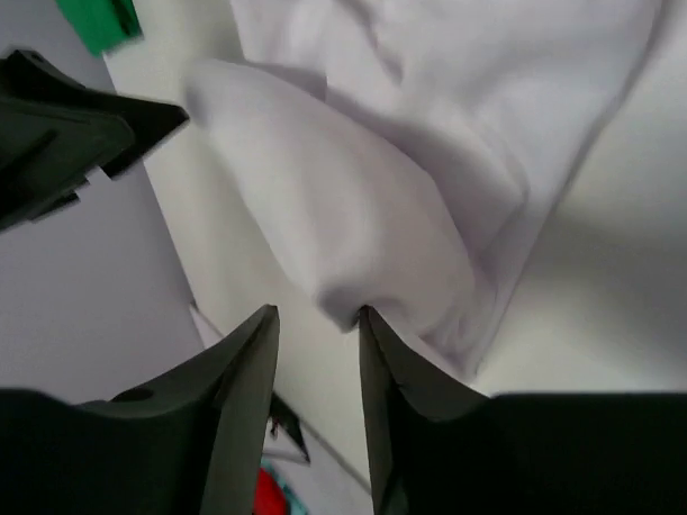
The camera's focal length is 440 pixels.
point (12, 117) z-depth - 8 in
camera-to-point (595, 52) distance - 6 in
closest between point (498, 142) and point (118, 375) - point (498, 142)
